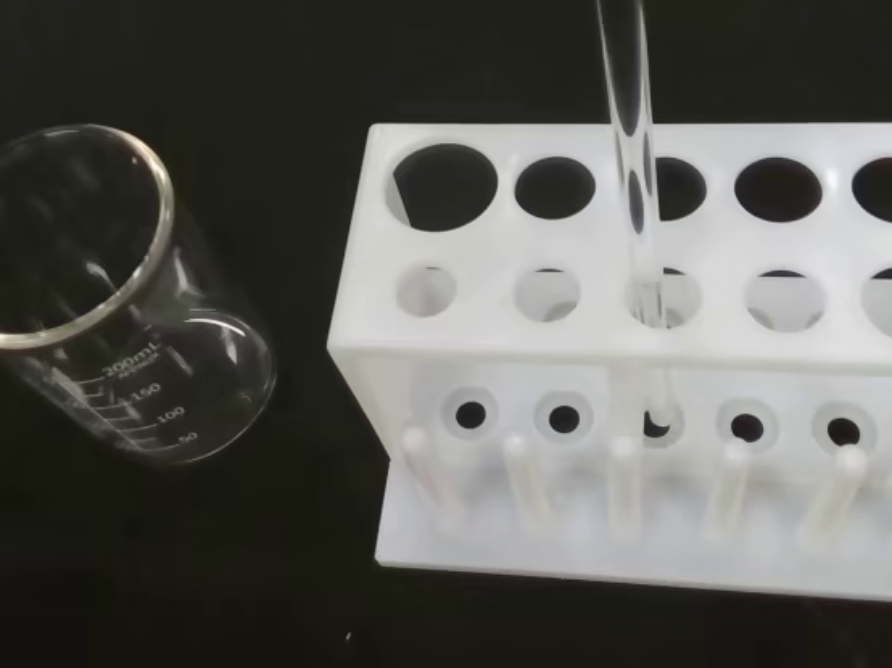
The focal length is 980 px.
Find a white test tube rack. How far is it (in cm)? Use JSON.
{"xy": [528, 345], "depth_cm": 23.7}
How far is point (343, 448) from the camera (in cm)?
32.4
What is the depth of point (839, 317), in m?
0.232
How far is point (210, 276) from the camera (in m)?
0.289
